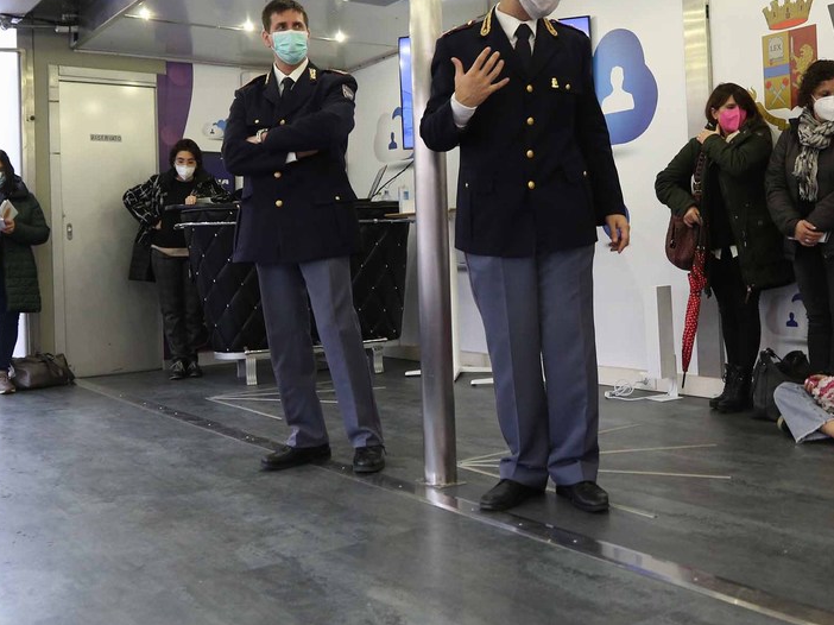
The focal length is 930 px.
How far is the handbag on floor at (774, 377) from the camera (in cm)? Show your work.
Opposite edges: (770, 348), (770, 421)
Real size ≈ 34.5 cm
Size in the image = 421 − 348 = 73 px
Distance = focal length × real size ÷ size in the image = 930 × 34.5 ÷ 73 = 439.5 cm
